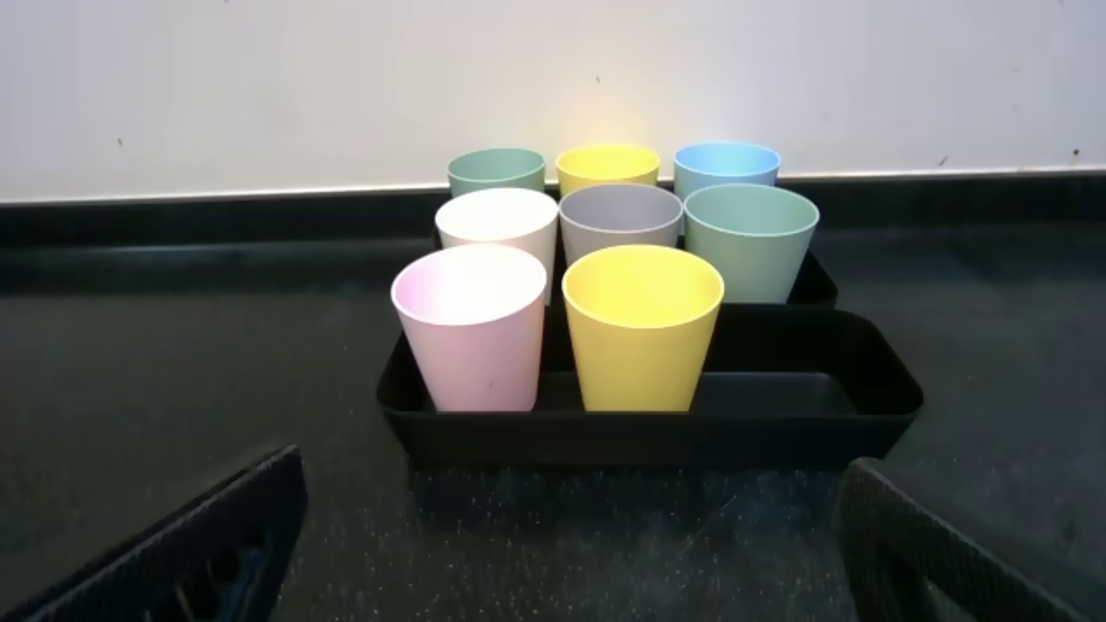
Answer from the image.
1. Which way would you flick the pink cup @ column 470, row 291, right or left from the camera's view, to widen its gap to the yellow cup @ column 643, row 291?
left
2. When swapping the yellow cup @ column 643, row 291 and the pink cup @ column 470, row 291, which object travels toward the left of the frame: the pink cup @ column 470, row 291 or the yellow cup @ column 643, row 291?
the yellow cup
